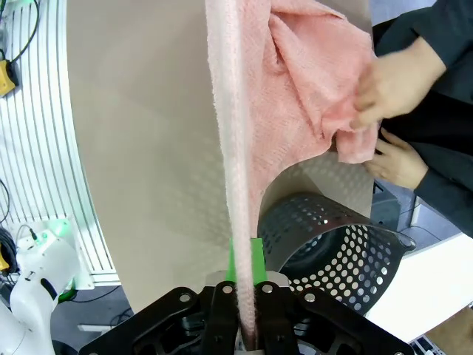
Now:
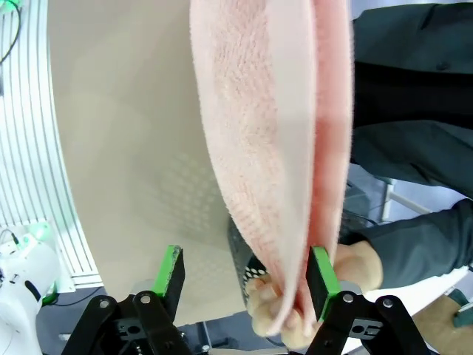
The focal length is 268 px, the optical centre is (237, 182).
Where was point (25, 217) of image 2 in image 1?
[44, 212]
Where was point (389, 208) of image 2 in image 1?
[418, 213]
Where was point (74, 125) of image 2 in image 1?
[93, 122]
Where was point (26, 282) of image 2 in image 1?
[42, 280]
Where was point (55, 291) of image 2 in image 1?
[74, 288]
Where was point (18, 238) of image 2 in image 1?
[36, 234]
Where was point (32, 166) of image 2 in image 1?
[52, 162]
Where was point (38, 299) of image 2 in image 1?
[53, 297]
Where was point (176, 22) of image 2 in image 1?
[202, 13]
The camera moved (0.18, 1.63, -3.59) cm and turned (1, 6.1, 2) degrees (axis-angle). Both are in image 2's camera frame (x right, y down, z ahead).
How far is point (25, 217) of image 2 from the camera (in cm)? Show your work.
Match in image 1: (44, 212)
Lens distortion: too large to triangulate
Depth ≈ 57.6 cm
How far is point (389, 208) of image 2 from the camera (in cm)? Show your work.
Match in image 1: (418, 213)
Lens distortion: too large to triangulate
Depth ≈ 190.9 cm
